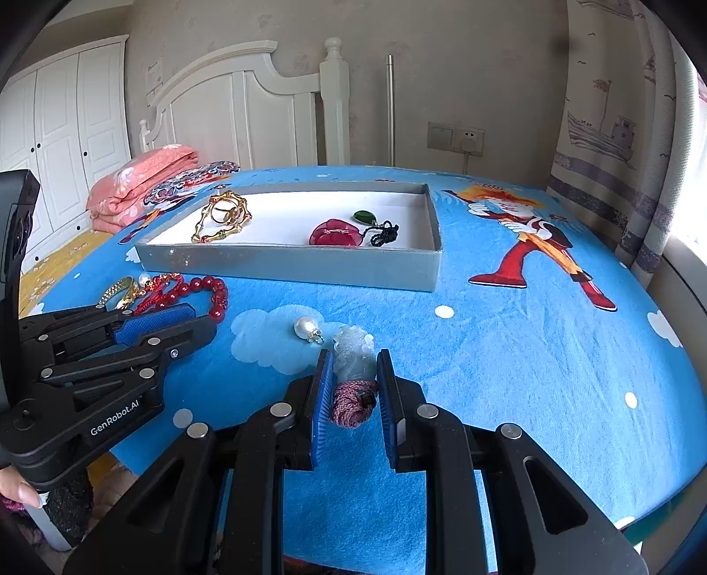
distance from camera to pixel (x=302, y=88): 74.4 centimeters
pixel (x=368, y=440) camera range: 10.6 centimeters
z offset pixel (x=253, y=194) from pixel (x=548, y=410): 23.8 centimeters
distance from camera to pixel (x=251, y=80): 78.1 centimeters
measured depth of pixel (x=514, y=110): 57.1 centimeters
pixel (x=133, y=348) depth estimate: 9.5 centimeters
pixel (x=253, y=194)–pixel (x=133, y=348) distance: 30.0 centimeters
